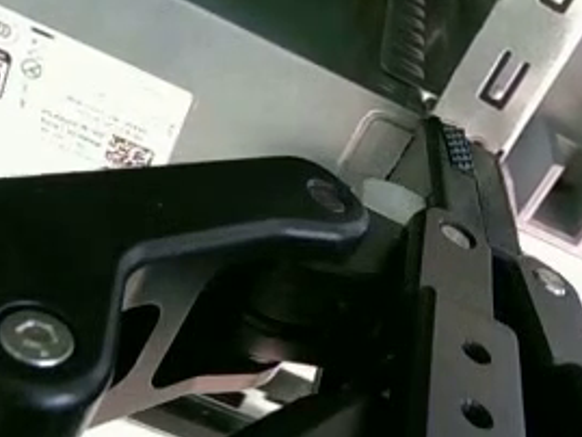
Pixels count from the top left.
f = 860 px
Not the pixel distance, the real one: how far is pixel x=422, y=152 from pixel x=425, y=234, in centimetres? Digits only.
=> 3.8
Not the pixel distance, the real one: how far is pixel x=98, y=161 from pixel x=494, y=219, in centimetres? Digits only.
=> 9.8
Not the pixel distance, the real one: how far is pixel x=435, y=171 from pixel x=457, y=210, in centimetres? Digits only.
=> 1.4
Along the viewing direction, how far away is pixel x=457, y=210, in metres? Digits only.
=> 0.135
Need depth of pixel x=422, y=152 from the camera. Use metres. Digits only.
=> 0.155
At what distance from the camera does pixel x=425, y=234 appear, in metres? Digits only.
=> 0.120
